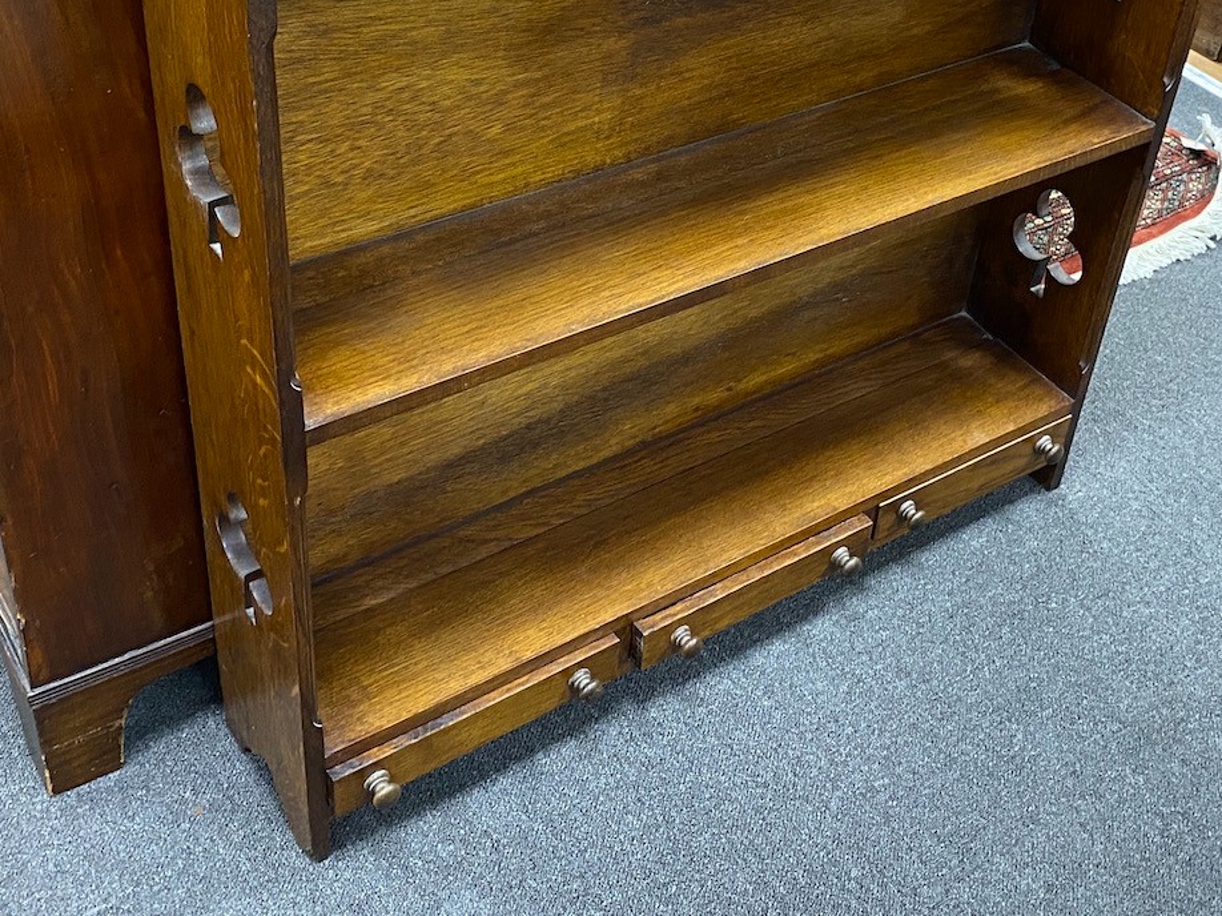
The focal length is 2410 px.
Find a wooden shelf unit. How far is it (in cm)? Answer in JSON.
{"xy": [651, 151], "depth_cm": 196.8}
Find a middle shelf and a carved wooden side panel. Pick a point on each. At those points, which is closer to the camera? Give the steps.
Middle shelf: at (682, 229), depth ≈ 188.4 cm
Carved wooden side panel: at (232, 268), depth ≈ 162.7 cm
Comparison: 162.7 < 188.4
Closer to the camera: carved wooden side panel
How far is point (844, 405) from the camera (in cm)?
225.3
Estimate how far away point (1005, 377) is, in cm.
233.3
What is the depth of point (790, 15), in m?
1.983
